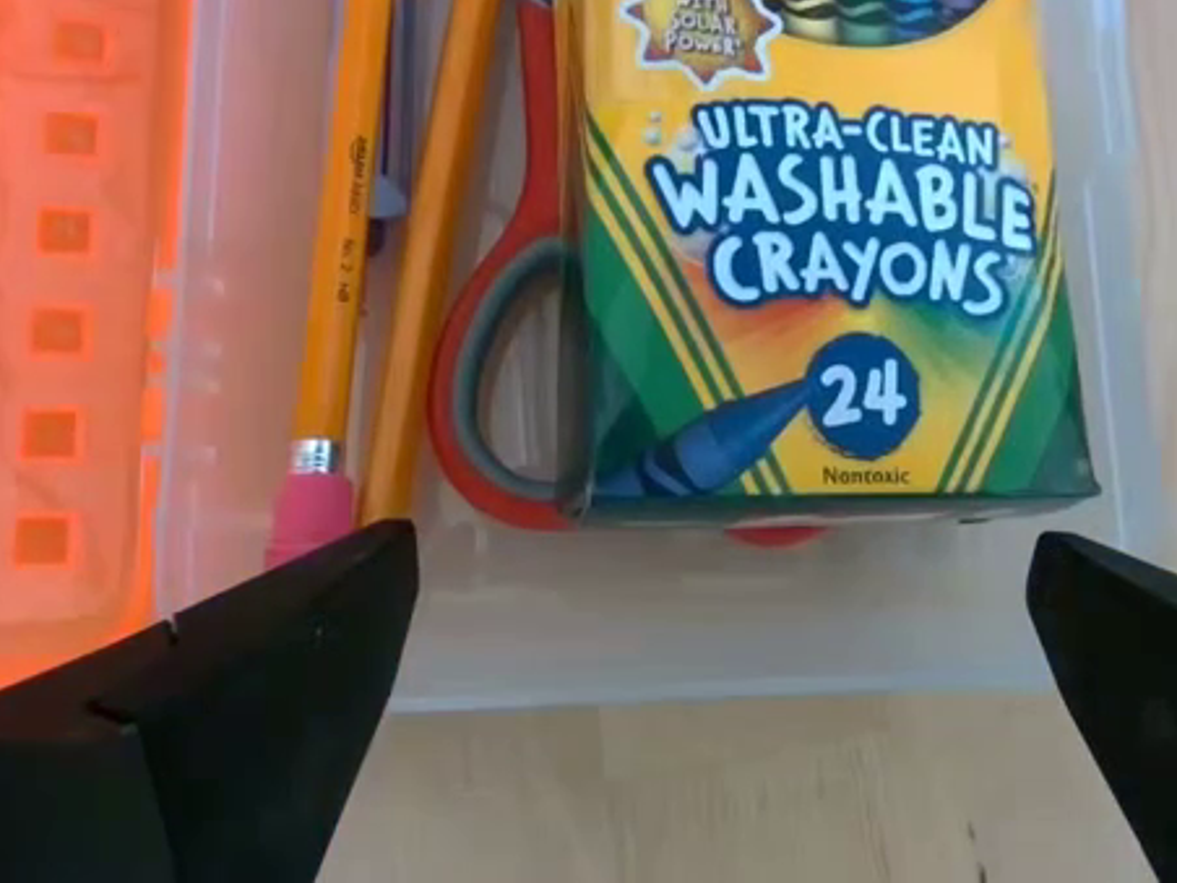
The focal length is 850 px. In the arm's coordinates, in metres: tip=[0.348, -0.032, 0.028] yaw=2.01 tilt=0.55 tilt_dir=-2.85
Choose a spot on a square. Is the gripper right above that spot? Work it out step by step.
Square: at (48, 423)
Where the gripper would land: (690, 574)
Offset right in the image ≈ -0.107 m
Offset up in the image ≈ 0.025 m
Image right, in the arm's axes = (cos(yaw), sin(yaw)) = (cos(2.01), sin(2.01)) = (-0.425, 0.905)
Image up, in the arm's axes = (-sin(yaw), cos(yaw)) = (-0.905, -0.425)
Move = offset right × image right + offset up × image up = -0.107 × (-0.425, 0.905) + 0.025 × (-0.905, -0.425) = (0.023, -0.107) m
Goal = tip + move = (0.348, -0.032) + (0.023, -0.107) = (0.371, -0.139) m
Length of the move = √(0.023² + (-0.107)²) = 0.109 m
Lined up (within 0.02 m)? 0.109 ≥ 0.02, so no
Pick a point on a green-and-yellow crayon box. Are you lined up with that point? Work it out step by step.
Green-and-yellow crayon box: at (824, 324)
Where the gripper would land: (690, 574)
Offset right in the image ≈ 0.012 m
Offset up in the image ≈ 0.031 m
Image right, in the arm's axes = (cos(yaw), sin(yaw)) = (cos(2.01), sin(2.01)) = (-0.425, 0.905)
Image up, in the arm's axes = (-sin(yaw), cos(yaw)) = (-0.905, -0.425)
Move = offset right × image right + offset up × image up = 0.012 × (-0.425, 0.905) + 0.031 × (-0.905, -0.425) = (-0.033, -0.002) m
Goal = tip + move = (0.348, -0.032) + (-0.033, -0.002) = (0.315, -0.034) m
Length of the move = √((-0.033)² + (-0.002)²) = 0.033 m
Lined up (within 0.02 m)? 0.033 ≥ 0.02, so no
